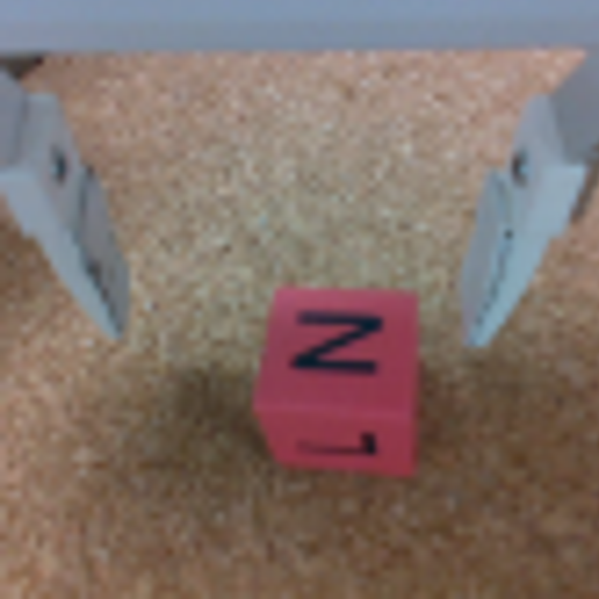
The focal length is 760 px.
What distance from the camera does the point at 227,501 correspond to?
192 millimetres

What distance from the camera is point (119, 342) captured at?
0.23 m

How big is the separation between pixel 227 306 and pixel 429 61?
0.409 feet

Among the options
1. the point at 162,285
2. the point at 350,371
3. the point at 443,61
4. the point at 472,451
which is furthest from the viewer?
the point at 443,61

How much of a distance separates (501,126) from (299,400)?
137mm

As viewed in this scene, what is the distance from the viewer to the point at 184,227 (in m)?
0.25

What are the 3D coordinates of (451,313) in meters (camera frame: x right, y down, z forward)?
(0.043, 0.004, 0.215)

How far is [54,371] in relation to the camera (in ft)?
0.73

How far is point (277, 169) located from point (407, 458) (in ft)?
0.38

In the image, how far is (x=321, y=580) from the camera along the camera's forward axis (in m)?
0.18

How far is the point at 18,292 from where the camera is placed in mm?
242

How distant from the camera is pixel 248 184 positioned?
0.836 ft

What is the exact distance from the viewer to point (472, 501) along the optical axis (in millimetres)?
184

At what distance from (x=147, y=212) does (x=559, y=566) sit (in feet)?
0.53

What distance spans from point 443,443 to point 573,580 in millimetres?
42

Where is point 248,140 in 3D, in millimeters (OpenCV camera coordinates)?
(-18, -56, 267)

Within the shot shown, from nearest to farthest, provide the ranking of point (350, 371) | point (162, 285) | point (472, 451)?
point (350, 371) → point (472, 451) → point (162, 285)

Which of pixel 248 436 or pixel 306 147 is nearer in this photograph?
pixel 248 436

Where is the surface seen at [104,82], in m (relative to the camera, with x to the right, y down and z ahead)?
(-0.075, -0.084, 0.296)

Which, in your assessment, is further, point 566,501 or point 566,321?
point 566,321

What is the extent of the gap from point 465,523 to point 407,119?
142 mm

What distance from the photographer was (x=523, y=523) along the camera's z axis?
179mm
